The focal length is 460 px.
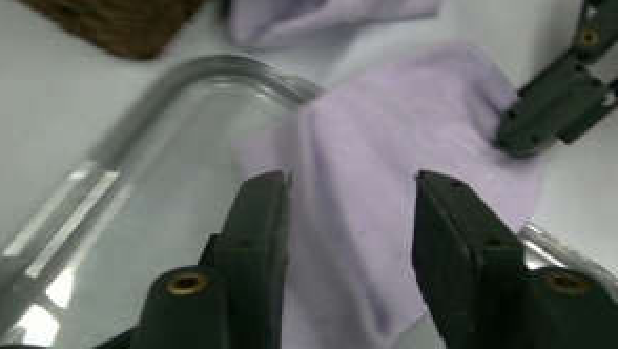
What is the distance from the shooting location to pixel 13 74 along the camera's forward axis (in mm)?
148

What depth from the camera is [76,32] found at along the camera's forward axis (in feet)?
0.514

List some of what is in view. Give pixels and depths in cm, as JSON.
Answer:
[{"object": "sock", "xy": [387, 190], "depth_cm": 16.0}]

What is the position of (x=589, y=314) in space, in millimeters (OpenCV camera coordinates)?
(37, 18, 59)

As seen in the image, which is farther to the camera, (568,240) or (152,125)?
(568,240)

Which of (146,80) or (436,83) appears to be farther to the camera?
(436,83)

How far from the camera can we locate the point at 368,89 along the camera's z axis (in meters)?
0.178

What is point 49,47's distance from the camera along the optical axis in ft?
0.510

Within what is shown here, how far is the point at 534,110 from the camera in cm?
16.9

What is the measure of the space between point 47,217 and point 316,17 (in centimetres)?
10.8

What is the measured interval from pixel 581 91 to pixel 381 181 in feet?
0.260

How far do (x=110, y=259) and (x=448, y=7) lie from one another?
0.182 m

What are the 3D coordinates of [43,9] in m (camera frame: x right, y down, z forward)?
(-0.090, -0.056, 0.153)

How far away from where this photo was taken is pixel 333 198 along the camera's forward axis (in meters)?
0.149

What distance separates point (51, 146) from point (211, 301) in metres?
0.107

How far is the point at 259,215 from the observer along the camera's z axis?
83 millimetres

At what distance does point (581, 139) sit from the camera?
0.670ft

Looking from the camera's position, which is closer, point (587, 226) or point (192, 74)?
point (192, 74)
